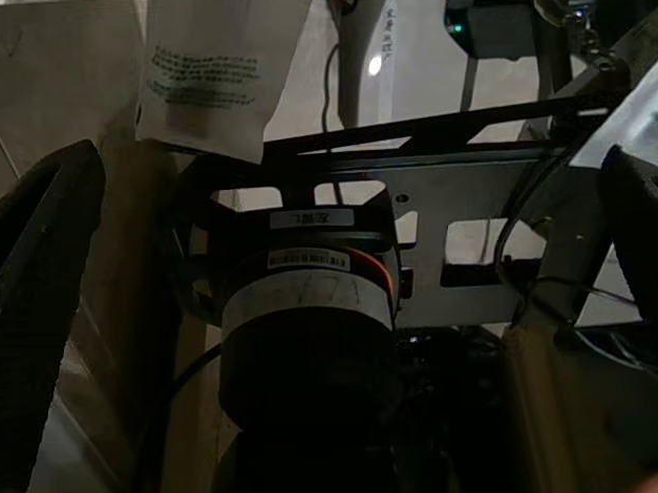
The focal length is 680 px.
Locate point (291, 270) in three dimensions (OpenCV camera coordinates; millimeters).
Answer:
(-17, 10, 312)

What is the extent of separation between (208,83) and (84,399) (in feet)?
2.488

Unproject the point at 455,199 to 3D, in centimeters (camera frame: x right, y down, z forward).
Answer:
(6.1, -2.3, 32.9)

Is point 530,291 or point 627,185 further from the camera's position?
point 530,291

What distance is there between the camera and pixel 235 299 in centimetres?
32.1

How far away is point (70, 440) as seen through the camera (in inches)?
36.00

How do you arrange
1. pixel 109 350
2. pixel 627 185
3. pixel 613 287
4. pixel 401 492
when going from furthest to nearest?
pixel 109 350 → pixel 613 287 → pixel 401 492 → pixel 627 185

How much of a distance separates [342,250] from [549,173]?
0.100 m

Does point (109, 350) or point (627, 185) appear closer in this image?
point (627, 185)

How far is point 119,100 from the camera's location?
0.981 metres

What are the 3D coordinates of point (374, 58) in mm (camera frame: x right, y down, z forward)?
(60, -251, 896)

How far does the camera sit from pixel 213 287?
0.350 m

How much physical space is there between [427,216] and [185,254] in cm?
12.4

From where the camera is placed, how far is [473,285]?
1.264 feet

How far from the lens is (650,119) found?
0.182 m

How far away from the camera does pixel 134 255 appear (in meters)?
1.029

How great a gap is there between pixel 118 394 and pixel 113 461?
0.132 meters

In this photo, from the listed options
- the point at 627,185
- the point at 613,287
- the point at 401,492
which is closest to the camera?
the point at 627,185

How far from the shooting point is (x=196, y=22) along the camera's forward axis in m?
0.153

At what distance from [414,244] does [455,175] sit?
5.3 centimetres

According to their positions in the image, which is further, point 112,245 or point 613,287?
point 112,245

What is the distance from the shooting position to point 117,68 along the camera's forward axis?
971mm

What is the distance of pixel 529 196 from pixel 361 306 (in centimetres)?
9.5
